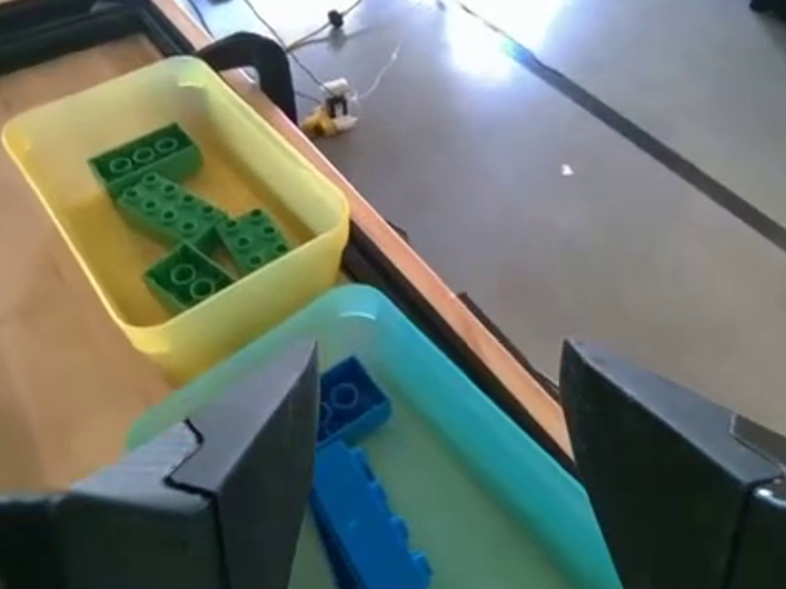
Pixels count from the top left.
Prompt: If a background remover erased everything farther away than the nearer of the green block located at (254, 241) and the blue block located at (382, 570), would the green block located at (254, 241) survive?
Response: no

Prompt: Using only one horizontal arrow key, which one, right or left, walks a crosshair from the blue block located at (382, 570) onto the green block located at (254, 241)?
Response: left

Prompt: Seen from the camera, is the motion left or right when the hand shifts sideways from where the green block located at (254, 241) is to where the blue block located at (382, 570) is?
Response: right

